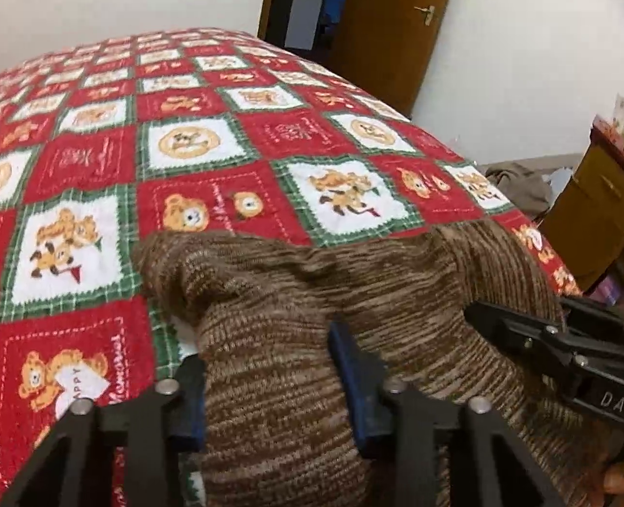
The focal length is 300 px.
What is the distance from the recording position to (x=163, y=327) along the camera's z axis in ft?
0.378

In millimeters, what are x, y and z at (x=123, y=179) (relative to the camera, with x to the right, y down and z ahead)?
(-128, -52, 169)

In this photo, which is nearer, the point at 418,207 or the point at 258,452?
the point at 258,452

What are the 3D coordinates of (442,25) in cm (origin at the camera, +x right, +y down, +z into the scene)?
(90.4, -146.1, 136.2)

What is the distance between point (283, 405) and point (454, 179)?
0.290 meters

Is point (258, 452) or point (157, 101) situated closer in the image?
point (258, 452)

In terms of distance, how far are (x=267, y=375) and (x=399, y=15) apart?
88.70 inches

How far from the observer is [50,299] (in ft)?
0.336

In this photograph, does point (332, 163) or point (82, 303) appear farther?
point (332, 163)

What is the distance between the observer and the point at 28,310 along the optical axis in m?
0.094

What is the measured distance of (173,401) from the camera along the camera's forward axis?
66 mm

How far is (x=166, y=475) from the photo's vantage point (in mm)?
42

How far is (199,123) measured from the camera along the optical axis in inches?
9.33

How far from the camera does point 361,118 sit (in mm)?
320

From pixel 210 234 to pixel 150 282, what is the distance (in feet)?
0.114

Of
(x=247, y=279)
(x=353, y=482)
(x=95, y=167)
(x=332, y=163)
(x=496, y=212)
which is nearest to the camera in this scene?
(x=353, y=482)

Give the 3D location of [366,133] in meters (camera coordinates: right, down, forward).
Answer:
(0.060, -0.126, 0.292)

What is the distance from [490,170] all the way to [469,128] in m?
0.468

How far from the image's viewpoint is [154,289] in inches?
4.36

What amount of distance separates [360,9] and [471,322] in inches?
97.22

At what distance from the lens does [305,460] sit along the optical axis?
0.062 meters

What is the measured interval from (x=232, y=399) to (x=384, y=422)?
0.041 metres

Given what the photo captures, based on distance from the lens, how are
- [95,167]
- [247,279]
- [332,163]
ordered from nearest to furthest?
[247,279]
[95,167]
[332,163]
